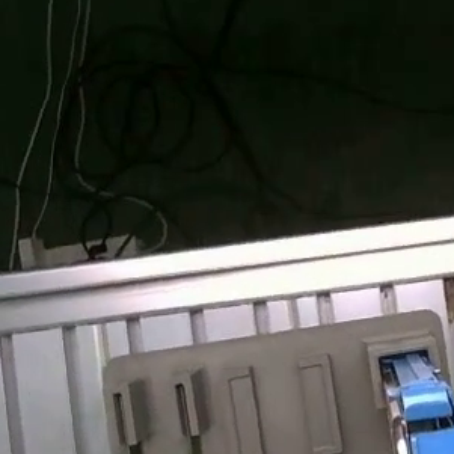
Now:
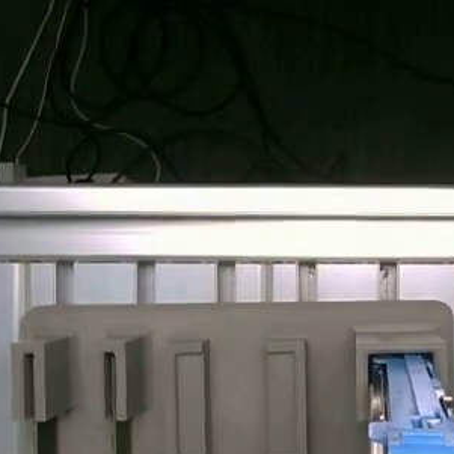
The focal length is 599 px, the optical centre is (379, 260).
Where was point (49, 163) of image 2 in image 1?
[63, 234]
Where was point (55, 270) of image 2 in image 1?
[125, 326]
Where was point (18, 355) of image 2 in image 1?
[109, 396]
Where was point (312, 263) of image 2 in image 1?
[327, 293]
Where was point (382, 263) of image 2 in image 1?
[381, 286]
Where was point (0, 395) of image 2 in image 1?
[93, 431]
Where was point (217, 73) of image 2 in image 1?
[208, 131]
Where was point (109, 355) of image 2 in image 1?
[179, 386]
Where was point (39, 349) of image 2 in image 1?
[125, 389]
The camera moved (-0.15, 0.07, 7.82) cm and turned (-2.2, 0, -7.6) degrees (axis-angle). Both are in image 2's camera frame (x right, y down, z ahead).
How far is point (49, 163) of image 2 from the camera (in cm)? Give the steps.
In image 1: (63, 234)
Lens distortion: too large to triangulate
Estimated depth ≈ 111.7 cm
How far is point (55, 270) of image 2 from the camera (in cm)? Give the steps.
In image 1: (125, 326)
Lens distortion: small
Corrected for the turn = (125, 326) rotated by (2.2, 0, 7.6) degrees = (121, 269)
Parallax in x = 121 - 55 = 66 px
Pixels from centre = 121 - 379 = -258 px
Depth = (focal length · move right - pixels from centre · move ahead) / parallax = (599 · (-0.15) - (-258) · 7.82) / 66 = (-89.85 - (-2017.56)) / 66 = 1927.71 / 66 = 29.2 cm
